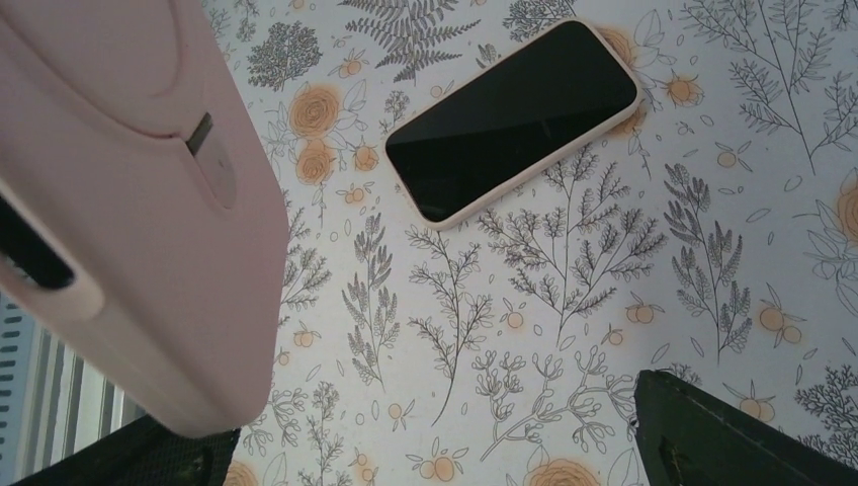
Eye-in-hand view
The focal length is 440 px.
aim check on the phone case at pixel (436, 225), tolerance 0.6 inches
(yes/no)
Answer:
No
if the hand moves 3 inches straight ahead, does it still fall short of the phone case at pixel (436, 225)
(yes/no)
Answer:
Yes
